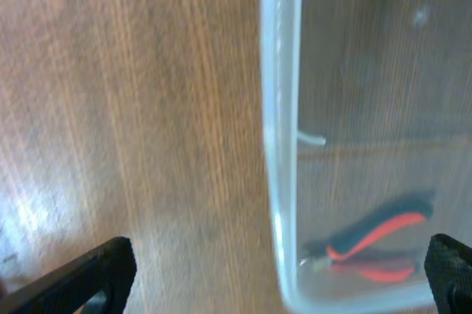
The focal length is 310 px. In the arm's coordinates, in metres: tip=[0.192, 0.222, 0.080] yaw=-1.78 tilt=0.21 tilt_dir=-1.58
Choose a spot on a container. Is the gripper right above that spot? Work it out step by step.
Container: at (424, 71)
Where the gripper would land: (248, 139)
Offset right in the picture ~ 0.107 m
Offset up in the picture ~ 0.035 m
Picture right, in the arm's axes = (cos(yaw), sin(yaw)) = (cos(-1.78), sin(-1.78)) = (-0.208, -0.978)
Picture up, in the arm's axes = (-sin(yaw), cos(yaw)) = (0.978, -0.208)
Move = offset right * picture right + offset up * picture up = 0.107 * (-0.208, -0.978) + 0.035 * (0.978, -0.208) = (0.012, -0.112) m
Goal = tip + move = (0.192, 0.222) + (0.012, -0.112) = (0.204, 0.110) m
Length of the move = sqrt(0.012**2 + (-0.112)**2) = 0.113 m
Lined up (within 0.02 m)? 0.113 >= 0.02, so no
